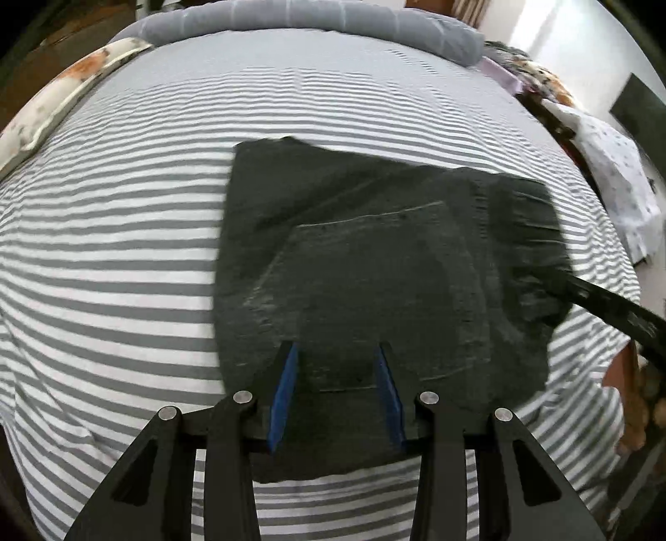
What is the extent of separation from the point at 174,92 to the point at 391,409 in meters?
0.474

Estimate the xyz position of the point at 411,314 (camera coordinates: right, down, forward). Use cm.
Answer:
(4.7, 2.1, 15.4)

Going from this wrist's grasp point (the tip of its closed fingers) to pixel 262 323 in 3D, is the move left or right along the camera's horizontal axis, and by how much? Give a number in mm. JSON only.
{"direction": "left", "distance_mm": 41}

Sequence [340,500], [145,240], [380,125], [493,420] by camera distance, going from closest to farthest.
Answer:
[493,420] < [340,500] < [145,240] < [380,125]

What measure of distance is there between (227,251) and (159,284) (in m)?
0.055

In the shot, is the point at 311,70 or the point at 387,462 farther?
the point at 311,70

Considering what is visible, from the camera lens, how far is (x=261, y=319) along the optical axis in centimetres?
14.2

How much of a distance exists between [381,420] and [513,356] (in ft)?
0.387

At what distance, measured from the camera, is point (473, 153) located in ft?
0.975

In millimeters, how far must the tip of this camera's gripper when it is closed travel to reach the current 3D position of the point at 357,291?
39

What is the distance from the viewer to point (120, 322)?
0.127 meters

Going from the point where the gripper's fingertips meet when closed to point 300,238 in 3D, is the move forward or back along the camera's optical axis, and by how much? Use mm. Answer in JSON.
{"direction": "forward", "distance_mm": 34}

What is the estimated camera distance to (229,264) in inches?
6.03

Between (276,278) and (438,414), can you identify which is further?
(276,278)

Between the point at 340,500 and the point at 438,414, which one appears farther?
the point at 340,500

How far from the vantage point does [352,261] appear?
0.160m

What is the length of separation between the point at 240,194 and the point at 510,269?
0.220 meters

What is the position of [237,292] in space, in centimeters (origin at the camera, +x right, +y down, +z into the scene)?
(-5.8, 0.8, 14.7)

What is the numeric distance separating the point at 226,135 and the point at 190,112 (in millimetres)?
96

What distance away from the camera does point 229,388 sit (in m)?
0.126

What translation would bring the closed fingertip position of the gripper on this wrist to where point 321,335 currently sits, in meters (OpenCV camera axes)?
(-0.007, -0.004, 0.013)

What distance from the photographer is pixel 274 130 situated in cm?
23.4

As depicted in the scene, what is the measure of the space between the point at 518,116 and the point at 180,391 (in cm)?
98.4

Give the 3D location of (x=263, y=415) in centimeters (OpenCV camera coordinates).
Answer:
(-2.2, 4.2, 6.9)

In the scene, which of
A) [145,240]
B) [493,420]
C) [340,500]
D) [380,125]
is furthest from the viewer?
[380,125]

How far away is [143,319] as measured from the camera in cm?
13.2

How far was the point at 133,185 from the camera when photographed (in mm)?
176
